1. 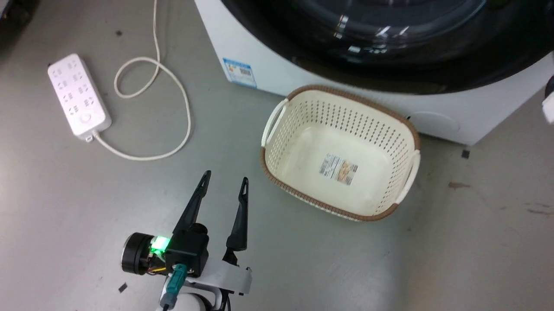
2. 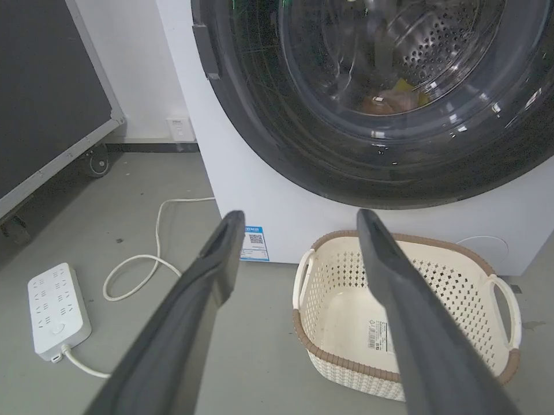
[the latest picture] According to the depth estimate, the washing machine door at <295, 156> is 41.2 centimeters from the camera.
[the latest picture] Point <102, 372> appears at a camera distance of 55.1 centimeters.
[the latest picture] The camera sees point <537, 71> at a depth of 28.8 centimeters.
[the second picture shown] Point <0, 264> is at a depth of 83.2 centimeters.
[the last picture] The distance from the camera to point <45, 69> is 84.0 centimeters.
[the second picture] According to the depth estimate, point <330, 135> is 40.7 centimeters from the camera.
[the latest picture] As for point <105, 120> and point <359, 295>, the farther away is point <105, 120>.
